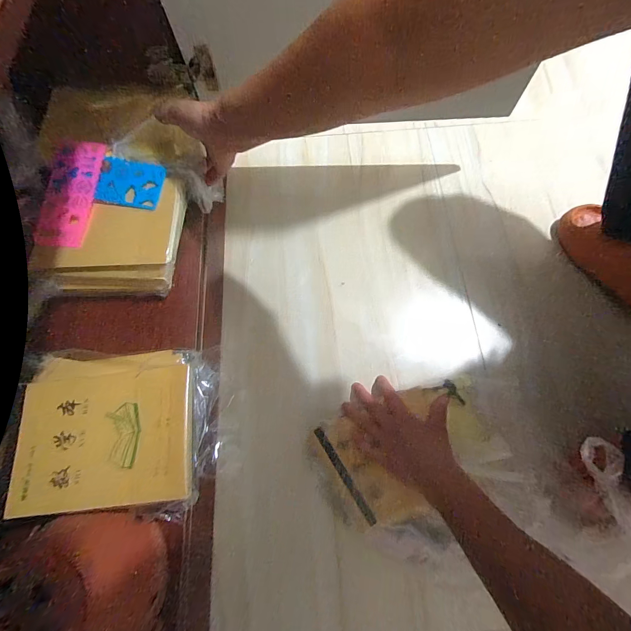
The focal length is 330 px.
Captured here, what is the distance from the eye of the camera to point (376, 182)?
0.661 m

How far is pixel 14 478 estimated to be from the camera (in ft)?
1.042

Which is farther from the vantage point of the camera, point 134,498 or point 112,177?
point 112,177

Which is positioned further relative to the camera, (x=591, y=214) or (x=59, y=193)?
(x=591, y=214)

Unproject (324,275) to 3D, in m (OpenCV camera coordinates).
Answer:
(0.014, -0.069, 0.562)

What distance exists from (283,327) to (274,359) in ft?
0.180

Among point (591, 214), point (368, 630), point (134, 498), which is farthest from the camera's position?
point (591, 214)

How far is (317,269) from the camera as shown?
0.563 metres

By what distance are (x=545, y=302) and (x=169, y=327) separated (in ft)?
1.922

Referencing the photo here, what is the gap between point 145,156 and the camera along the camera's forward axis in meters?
0.445

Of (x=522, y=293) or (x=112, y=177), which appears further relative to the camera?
(x=522, y=293)

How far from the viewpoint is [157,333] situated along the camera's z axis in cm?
42.4

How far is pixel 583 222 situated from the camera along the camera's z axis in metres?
0.553

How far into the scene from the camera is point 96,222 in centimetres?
43.0

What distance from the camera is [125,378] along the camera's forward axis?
0.348 metres

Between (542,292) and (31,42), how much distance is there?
32.21 inches

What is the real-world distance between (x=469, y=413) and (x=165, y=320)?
0.434m

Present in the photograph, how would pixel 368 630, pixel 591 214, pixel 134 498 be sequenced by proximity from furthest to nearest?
pixel 591 214, pixel 368 630, pixel 134 498

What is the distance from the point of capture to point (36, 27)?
39.5 cm

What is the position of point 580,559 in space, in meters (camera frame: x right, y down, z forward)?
(0.274, 0.253, 0.350)

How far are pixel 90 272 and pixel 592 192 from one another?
0.808 m

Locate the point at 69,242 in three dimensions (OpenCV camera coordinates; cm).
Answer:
(-32.8, -9.7, 42.4)

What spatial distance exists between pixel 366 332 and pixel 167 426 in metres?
0.320
